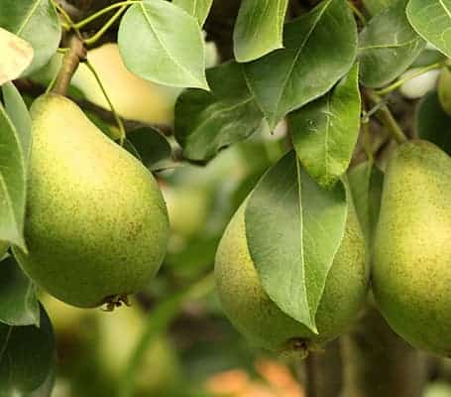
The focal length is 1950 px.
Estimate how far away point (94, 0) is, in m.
0.98
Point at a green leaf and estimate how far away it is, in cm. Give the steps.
Pixel: (294, 235)
Edges: (290, 152), (298, 321)
Size in pixels = sqrt((298 - 290)^2 + (321 - 152)^2) = 169 px
Real size ≈ 7.6 cm
Distance = focal length * real size / size in pixels = 1950 * 7.6 / 169 = 87.7 cm
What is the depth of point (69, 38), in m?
0.93
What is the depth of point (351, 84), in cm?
88.6
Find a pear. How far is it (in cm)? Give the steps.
Pixel: (88, 211)
Edges: (55, 94), (114, 303)
Size in pixels = sqrt((114 - 55)^2 + (303 - 94)^2) = 217 px
Real size ≈ 9.5 cm
Distance = focal length * real size / size in pixels = 1950 * 9.5 / 217 = 85.4 cm
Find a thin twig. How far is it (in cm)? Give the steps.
Pixel: (108, 100)
Edges: (86, 59), (123, 143)
Size in pixels = sqrt((123 - 86)^2 + (143 - 59)^2) = 92 px
Real size ≈ 4.4 cm
Distance = focal length * real size / size in pixels = 1950 * 4.4 / 92 = 93.3 cm
